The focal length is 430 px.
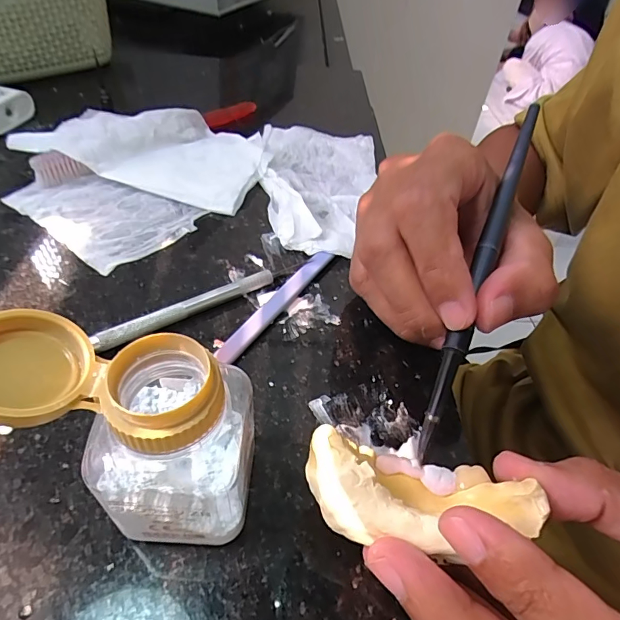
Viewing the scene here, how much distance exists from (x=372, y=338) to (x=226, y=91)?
60.9 centimetres

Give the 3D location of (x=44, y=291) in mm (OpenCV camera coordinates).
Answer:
(-132, -9, 213)

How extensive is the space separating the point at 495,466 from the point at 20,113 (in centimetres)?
39.4

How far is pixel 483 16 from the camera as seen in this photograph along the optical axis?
4.275ft

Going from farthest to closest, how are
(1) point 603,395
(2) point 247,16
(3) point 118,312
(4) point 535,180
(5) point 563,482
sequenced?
1. (2) point 247,16
2. (4) point 535,180
3. (1) point 603,395
4. (3) point 118,312
5. (5) point 563,482

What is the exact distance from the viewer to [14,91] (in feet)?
1.059

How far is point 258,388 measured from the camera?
0.604ft

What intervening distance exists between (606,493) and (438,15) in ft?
4.761

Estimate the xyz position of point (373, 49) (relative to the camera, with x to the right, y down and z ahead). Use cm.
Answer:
(16.9, -69.6, 114.2)

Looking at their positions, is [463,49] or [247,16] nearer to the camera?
[247,16]

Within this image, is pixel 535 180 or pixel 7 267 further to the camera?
pixel 535 180

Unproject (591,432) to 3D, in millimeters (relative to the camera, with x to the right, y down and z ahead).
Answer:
(198, 86, 302)

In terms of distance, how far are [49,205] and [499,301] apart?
257mm

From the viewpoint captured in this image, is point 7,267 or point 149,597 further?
point 7,267

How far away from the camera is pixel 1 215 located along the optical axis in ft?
0.828

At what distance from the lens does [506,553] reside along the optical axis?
96mm

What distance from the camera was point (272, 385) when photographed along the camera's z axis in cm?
18.7

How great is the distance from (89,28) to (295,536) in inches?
18.15

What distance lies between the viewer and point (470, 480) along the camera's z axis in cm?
13.1

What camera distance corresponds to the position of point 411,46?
1231 millimetres

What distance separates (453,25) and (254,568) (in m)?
1.532

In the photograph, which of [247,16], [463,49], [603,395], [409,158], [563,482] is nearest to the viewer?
[563,482]

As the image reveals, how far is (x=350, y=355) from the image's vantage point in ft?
0.661
